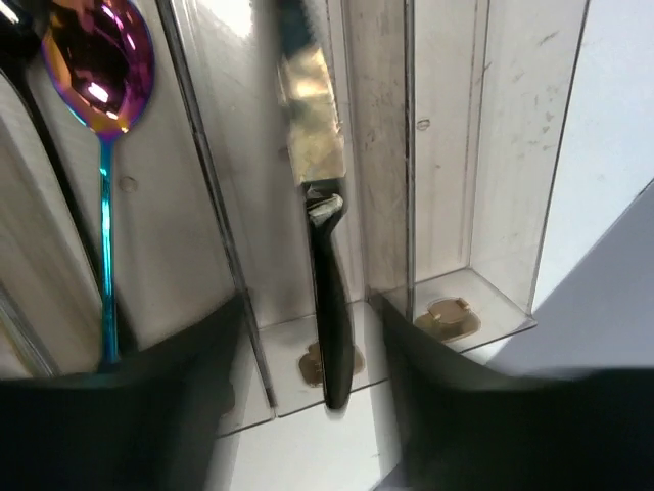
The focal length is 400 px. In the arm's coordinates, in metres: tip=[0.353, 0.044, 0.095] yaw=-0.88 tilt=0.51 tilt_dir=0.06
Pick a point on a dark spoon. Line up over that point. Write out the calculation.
Dark spoon: pixel (24, 17)
Where the gripper would land: (268, 214)
Offset right in the image ≈ -0.085 m
Offset up in the image ≈ 0.091 m
Image right, in the arm's axes = (cos(yaw), sin(yaw)) = (cos(-0.88), sin(-0.88)) = (0.637, -0.771)
Image up, in the arm's axes = (-sin(yaw), cos(yaw)) = (0.771, 0.637)
Move = offset right × image right + offset up × image up = -0.085 × (0.637, -0.771) + 0.091 × (0.771, 0.637) = (0.016, 0.124) m
New position = tip + move = (0.353, 0.044) + (0.016, 0.124) = (0.369, 0.168) m
Distance to move = √(0.016² + 0.124²) = 0.125 m
Lined up before the move (within 0.02 m)? 0.125 ≥ 0.02, so no
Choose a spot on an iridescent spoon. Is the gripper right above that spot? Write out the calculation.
Iridescent spoon: pixel (98, 53)
Where the gripper would land: (268, 214)
Offset right in the image ≈ -0.063 m
Offset up in the image ≈ 0.081 m
Image right, in the arm's axes = (cos(yaw), sin(yaw)) = (cos(-0.88), sin(-0.88)) = (0.637, -0.771)
Image up, in the arm's axes = (-sin(yaw), cos(yaw)) = (0.771, 0.637)
Move = offset right × image right + offset up × image up = -0.063 × (0.637, -0.771) + 0.081 × (0.771, 0.637) = (0.022, 0.100) m
New position = tip + move = (0.353, 0.044) + (0.022, 0.100) = (0.375, 0.144) m
Distance to move = √(0.022² + 0.100²) = 0.102 m
Lined up (within 0.02 m)? 0.102 ≥ 0.02, so no
